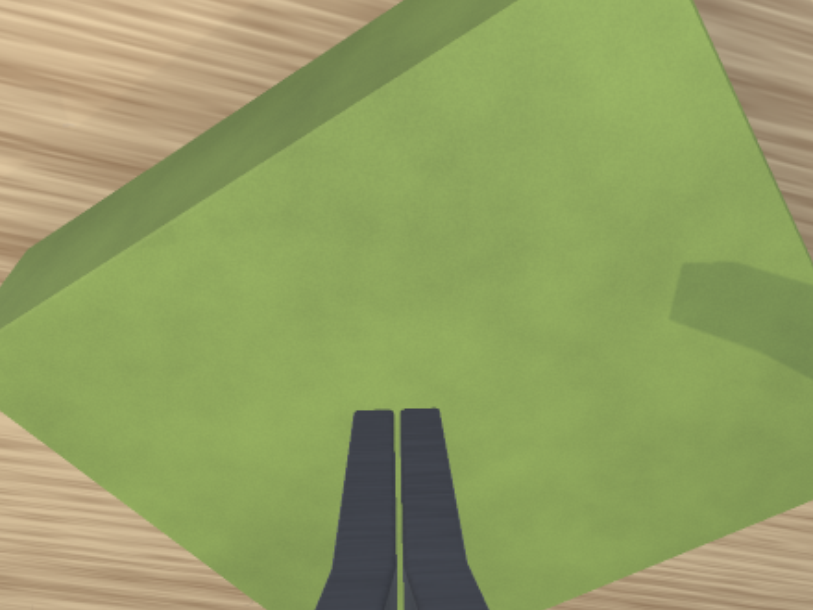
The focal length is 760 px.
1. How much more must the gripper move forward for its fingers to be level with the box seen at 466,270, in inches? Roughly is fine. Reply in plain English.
Only counting the approach direction, the box seen at 466,270 is forward of the fingertip plane by 3 in.
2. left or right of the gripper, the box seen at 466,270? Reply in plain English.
To line up with the box seen at 466,270, the gripper must shift right.
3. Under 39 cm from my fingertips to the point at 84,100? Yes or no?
Yes.
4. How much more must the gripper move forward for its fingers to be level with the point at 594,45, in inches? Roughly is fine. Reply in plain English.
Along the gripper's pointing direction, the point at 594,45 lies ahead of the fingertips by 3 in.
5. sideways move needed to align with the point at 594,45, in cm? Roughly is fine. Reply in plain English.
The arm's lateral step to align the jaws with the point at 594,45 is 5 cm to the right.
